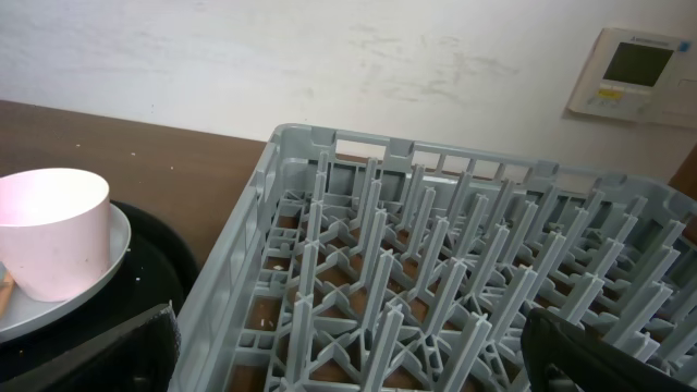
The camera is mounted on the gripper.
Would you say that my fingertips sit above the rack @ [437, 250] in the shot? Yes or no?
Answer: No.
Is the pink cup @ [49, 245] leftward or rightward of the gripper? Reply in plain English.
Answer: Left!
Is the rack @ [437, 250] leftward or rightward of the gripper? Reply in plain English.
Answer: The rack @ [437, 250]? right.
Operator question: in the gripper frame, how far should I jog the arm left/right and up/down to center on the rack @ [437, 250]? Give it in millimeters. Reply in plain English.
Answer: Move the gripper 84 millimetres right and 114 millimetres down.
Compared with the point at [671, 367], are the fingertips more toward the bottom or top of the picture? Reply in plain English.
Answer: The fingertips are nearer the top of the picture than the point at [671, 367].
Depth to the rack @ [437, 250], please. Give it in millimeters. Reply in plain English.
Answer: Close to 331 millimetres.
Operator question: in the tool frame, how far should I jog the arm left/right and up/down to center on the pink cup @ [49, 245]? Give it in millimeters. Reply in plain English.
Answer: It's 202 millimetres left and 59 millimetres down.
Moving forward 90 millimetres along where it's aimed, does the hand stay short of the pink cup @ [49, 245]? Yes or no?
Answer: Yes
